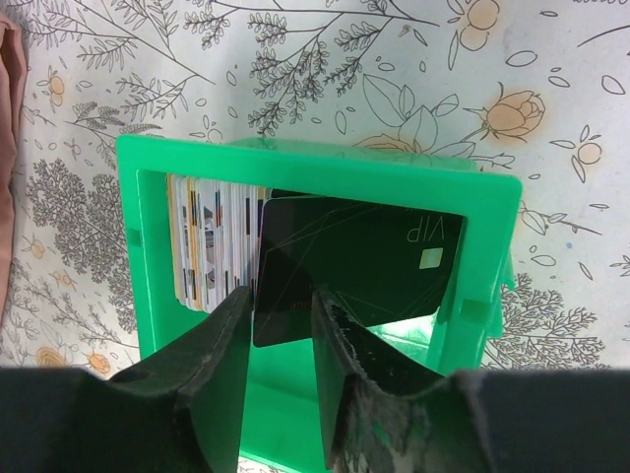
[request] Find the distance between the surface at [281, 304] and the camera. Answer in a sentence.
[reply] The depth of the surface at [281, 304] is 0.142 m.
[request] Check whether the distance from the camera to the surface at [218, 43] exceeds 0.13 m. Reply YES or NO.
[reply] YES.
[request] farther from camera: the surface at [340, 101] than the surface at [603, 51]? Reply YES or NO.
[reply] YES.
